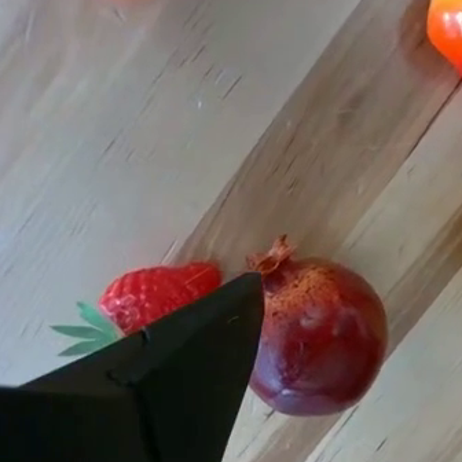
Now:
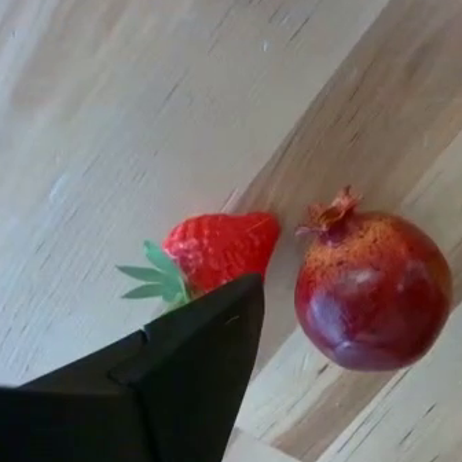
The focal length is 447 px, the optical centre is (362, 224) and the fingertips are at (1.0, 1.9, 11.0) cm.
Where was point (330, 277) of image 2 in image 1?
[266, 326]
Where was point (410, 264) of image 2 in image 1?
[343, 312]
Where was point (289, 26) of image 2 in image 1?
[222, 85]
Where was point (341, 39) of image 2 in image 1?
[274, 94]
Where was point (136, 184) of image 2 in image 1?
[73, 240]
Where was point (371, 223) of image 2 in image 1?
[306, 272]
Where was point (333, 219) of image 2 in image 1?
[269, 269]
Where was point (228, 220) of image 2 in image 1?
[167, 273]
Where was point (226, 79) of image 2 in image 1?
[162, 135]
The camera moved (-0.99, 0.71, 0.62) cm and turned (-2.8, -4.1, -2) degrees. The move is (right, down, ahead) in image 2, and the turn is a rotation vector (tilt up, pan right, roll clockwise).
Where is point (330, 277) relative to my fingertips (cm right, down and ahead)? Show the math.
In image 1: (266, 326)
Lens distortion: small
Corrected for the turn = (266, 326) rotated by (2.8, 4.1, 2) degrees = (297, 299)
Parallax in x = 297 - 330 = -33 px
Pixels from centre = 297 - 362 = -65 px
Depth = (focal length * move right - pixels from centre * move ahead) / parallax = (447 * (-0.99) - (-65) * 0.62) / (-33) = (-442.53 - (-40.3)) / (-33) = -402.23 / (-33) = 12.2 cm
Right of the camera = (x - centre x) * depth / focal length = (330 - 362) * 12.2 / 447 = -0.9 cm
Down from the camera = (y - centre y) * depth / focal length = (277 - 224) * 12.2 / 447 = 1.4 cm
Offset = (right, down, depth) - fingertips = (-0.9, 1.4, 12.2) - (1.0, 1.9, 11.0) = (-1.9, -0.5, 1.2) cm
Between the fingers? maybe
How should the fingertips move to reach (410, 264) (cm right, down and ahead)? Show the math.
In image 1: (343, 312)
Lens distortion: small
Corrected for the turn = (343, 312) rotated by (2.8, 4.1, 2) degrees = (372, 289)
Parallax in x = 372 - 410 = -38 px
Pixels from centre = 372 - 362 = 10 px
Depth = (focal length * move right - pixels from centre * move ahead) / parallax = (447 * (-0.99) - 10 * 0.62) / (-38) = (-442.53 - 6.2) / (-38) = -448.73 / (-38) = 11.8 cm
Right of the camera = (x - centre x) * depth / focal length = (410 - 362) * 11.8 / 447 = 1.3 cm
Down from the camera = (y - centre y) * depth / focal length = (264 - 224) * 11.8 / 447 = 1.1 cm
Offset = (right, down, depth) - fingertips = (1.3, 1.1, 11.8) - (1.0, 1.9, 11.0) = (0.3, -0.8, 0.8) cm
Between the fingers? maybe
